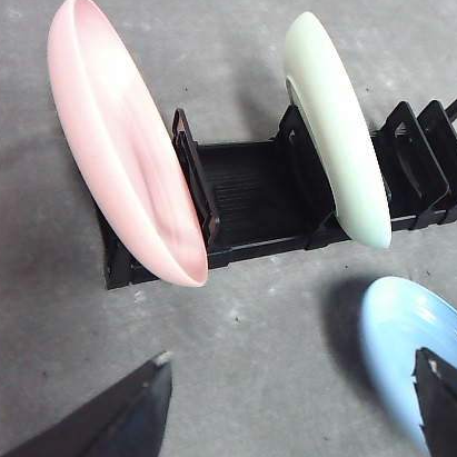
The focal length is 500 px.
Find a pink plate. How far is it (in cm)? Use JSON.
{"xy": [158, 197], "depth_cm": 39.1}
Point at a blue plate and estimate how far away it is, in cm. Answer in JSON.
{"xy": [405, 317], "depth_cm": 48.5}
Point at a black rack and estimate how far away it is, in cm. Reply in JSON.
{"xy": [261, 195], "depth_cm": 48.5}
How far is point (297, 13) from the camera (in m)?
0.629
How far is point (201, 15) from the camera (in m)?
0.565
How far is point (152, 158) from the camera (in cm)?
40.4
